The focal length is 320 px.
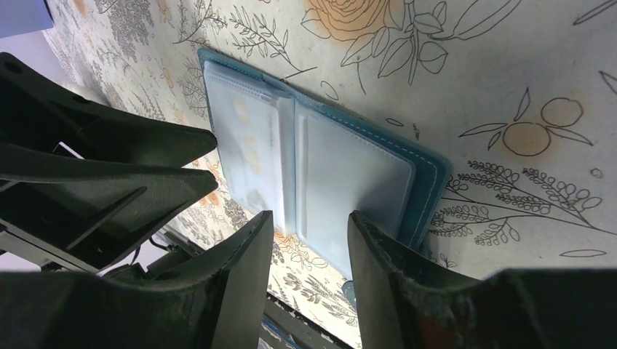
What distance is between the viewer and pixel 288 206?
18.6 cm

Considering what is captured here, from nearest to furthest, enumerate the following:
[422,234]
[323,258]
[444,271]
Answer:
1. [444,271]
2. [422,234]
3. [323,258]

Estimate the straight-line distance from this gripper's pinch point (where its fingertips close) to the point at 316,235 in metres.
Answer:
0.038

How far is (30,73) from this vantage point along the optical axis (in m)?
0.172

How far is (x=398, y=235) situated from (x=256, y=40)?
0.113 meters

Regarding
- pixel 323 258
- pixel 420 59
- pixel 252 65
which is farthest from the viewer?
pixel 323 258

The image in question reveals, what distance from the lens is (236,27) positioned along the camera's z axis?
15.9cm

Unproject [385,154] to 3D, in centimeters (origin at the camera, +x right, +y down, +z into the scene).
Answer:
(2.8, -0.9, 11.9)

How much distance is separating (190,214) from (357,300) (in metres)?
0.348

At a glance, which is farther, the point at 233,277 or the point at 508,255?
the point at 508,255

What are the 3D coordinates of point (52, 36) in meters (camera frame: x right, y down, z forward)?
(-0.446, -0.244, 0.537)

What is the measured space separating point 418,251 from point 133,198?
0.471 feet

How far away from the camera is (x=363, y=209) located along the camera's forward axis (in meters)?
0.143

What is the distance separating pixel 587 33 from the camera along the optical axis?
0.070 m

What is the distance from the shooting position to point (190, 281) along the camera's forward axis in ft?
0.217

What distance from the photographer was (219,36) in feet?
0.571

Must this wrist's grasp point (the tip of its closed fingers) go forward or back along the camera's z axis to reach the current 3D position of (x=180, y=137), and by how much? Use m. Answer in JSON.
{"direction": "forward", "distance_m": 0.047}

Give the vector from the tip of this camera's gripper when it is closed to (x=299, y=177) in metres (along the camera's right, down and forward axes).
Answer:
(-0.006, -0.019, 0.017)

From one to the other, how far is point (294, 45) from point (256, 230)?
8.1 centimetres

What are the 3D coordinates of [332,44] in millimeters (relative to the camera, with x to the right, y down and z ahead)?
(8, -52, 122)

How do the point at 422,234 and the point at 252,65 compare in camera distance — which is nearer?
the point at 422,234

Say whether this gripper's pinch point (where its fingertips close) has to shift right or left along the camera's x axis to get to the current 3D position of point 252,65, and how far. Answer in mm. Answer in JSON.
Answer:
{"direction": "left", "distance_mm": 30}

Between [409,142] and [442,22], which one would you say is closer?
[442,22]

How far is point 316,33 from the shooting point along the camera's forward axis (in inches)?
4.90

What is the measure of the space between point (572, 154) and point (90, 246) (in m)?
0.214

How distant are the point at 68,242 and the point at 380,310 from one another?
0.530ft

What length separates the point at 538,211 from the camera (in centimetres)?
9.5
